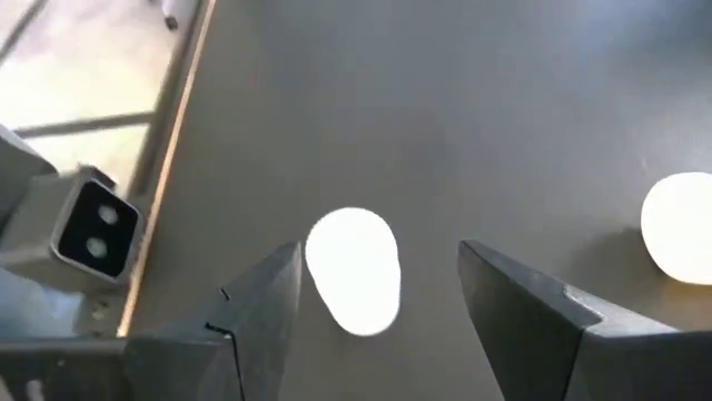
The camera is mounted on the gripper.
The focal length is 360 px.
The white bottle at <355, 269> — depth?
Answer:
Approx. 0.123 m
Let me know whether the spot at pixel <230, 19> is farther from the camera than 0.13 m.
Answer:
Yep
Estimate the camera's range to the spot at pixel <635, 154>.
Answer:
Approx. 0.206 m
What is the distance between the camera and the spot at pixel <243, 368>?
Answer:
Approx. 0.065 m
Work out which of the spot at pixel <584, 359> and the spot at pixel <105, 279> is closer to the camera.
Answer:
The spot at pixel <584, 359>
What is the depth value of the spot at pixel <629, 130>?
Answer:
Approx. 0.215 m
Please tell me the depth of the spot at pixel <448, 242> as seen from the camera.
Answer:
Approx. 0.188 m
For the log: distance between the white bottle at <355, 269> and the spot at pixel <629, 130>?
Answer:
Approx. 0.199 m
